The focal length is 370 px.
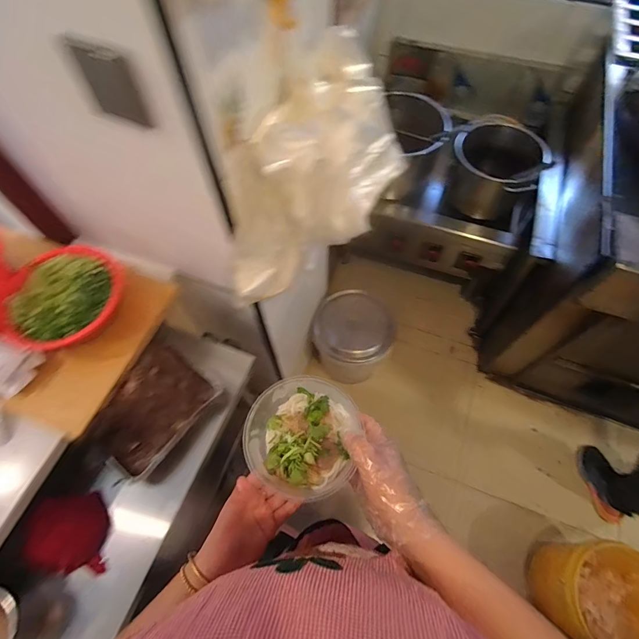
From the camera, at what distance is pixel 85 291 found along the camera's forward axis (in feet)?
2.17

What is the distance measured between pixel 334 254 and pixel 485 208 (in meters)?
0.62

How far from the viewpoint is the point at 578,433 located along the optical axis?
4.786 feet

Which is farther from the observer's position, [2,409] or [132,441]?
[132,441]

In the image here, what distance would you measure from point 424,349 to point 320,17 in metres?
1.25

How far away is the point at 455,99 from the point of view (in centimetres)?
155.5

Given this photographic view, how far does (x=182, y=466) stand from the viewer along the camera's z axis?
0.70 metres

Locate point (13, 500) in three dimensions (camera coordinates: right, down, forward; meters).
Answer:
(-0.466, 0.275, 0.556)

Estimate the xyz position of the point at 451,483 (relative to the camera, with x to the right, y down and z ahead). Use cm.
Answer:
(48.0, 59.7, 133.3)

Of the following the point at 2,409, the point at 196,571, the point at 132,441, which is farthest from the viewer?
the point at 132,441

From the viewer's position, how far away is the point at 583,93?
136.2 cm

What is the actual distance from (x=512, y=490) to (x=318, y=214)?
1303 millimetres

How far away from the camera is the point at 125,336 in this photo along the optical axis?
0.66 metres

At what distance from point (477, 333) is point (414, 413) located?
455mm

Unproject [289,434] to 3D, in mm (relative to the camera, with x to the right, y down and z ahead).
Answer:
(-38, 146, 464)

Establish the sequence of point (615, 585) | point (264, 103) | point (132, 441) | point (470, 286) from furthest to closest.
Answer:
point (470, 286) → point (615, 585) → point (132, 441) → point (264, 103)

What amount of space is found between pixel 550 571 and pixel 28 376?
55.70 inches

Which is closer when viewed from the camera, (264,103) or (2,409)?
(264,103)

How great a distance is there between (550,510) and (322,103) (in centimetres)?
151.1

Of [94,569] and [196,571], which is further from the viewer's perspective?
[94,569]

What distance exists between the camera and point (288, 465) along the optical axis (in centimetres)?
43.5

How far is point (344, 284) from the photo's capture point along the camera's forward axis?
184.6 cm

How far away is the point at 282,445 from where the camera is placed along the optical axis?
0.46m
